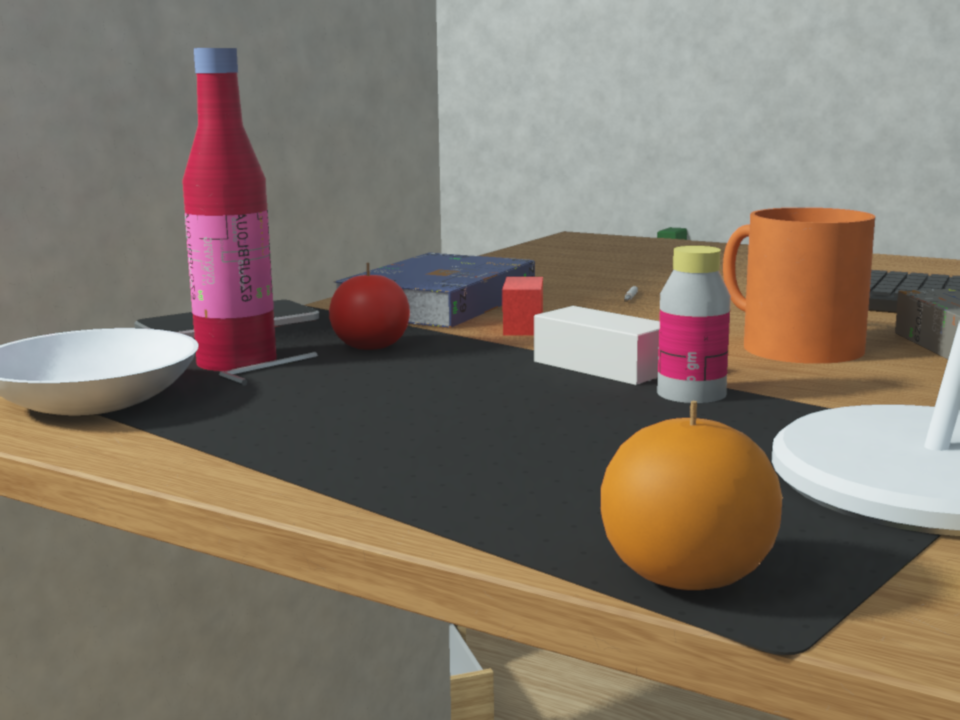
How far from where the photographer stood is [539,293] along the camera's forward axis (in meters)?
0.929

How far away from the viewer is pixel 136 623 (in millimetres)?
1215

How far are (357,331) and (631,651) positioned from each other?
1.478ft

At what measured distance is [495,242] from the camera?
3337 mm

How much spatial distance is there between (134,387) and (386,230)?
32.86 inches

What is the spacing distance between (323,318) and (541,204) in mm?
2296

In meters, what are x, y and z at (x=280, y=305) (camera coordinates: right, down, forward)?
(-0.181, -0.049, 1.023)

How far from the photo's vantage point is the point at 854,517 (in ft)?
1.822

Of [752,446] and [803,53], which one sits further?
[803,53]

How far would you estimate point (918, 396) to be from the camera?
0.757 meters

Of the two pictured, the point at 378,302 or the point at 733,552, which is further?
the point at 378,302

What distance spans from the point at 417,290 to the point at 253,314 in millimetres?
183

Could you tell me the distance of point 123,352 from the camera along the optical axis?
2.685 feet

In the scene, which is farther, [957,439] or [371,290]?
[371,290]

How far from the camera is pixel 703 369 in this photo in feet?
2.423

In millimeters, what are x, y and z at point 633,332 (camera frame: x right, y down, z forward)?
(107, -19, 784)

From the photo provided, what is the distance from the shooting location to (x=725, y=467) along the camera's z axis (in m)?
0.452
